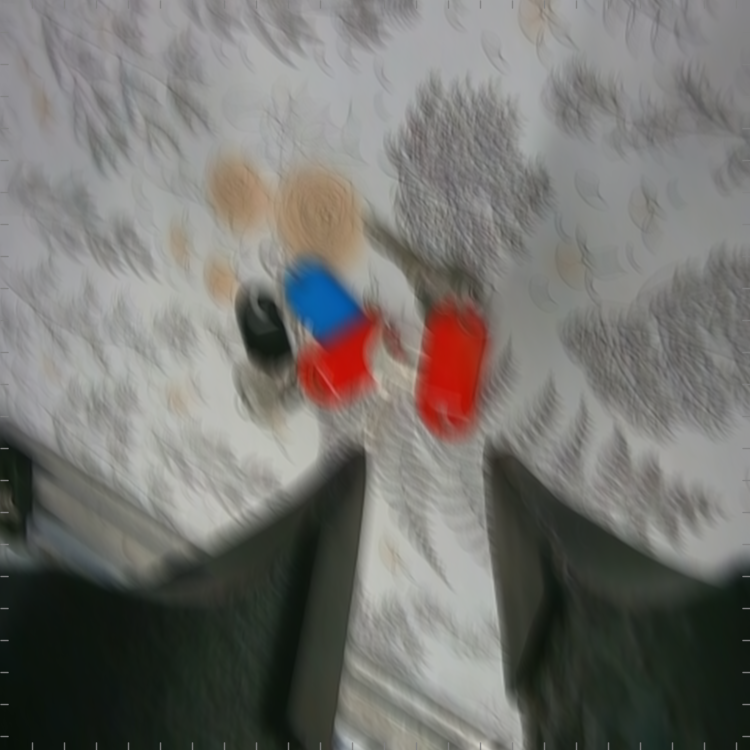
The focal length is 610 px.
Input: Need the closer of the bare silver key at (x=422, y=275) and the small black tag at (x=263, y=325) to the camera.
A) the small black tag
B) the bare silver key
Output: B
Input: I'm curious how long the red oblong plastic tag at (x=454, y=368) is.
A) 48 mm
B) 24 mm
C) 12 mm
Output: A
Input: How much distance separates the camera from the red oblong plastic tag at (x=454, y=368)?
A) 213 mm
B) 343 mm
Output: A
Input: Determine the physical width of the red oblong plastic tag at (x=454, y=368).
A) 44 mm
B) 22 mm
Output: B
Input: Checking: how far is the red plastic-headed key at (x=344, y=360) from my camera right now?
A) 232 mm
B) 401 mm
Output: A
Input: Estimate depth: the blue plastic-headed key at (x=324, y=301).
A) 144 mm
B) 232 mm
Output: B
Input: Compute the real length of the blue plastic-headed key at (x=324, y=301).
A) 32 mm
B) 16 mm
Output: A
